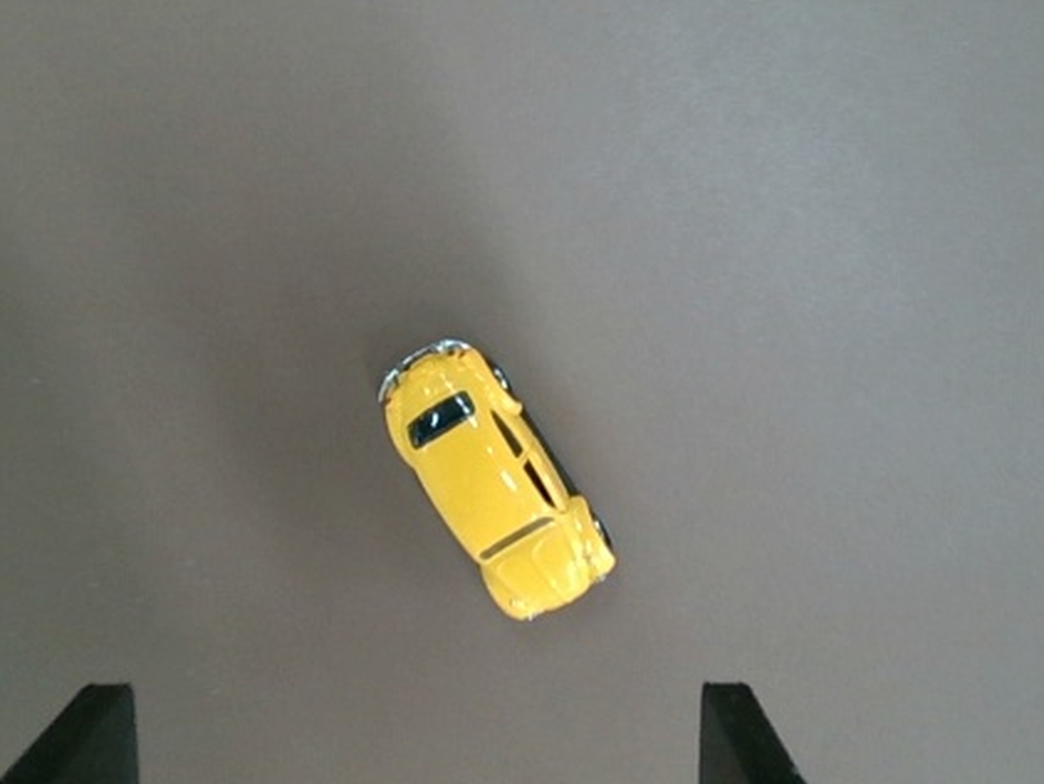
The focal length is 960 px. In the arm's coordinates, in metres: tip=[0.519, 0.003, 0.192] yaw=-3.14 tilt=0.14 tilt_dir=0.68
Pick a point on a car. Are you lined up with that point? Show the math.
Car: pixel (498, 481)
Where the gripper would land: (504, 431)
Offset right in the image: about -0.001 m
Offset up in the image: about -0.017 m
Image right, in the arm's axes = (cos(yaw), sin(yaw)) = (cos(-3.14), sin(-3.14)) = (-1.000, -0.002)
Image up, in the arm's axes = (-sin(yaw), cos(yaw)) = (0.002, -1.000)
Move = offset right * image right + offset up * image up = -0.001 * (-1.000, -0.002) + (-0.017) * (0.002, -1.000) = (0.001, 0.017) m
Goal = tip + move = (0.519, 0.003) + (0.001, 0.017) = (0.520, 0.020) m
Distance to move = sqrt(0.001^2 + 0.017^2) = 0.017 m
Lined up (within 0.02 m)? 0.017 < 0.02, so yes
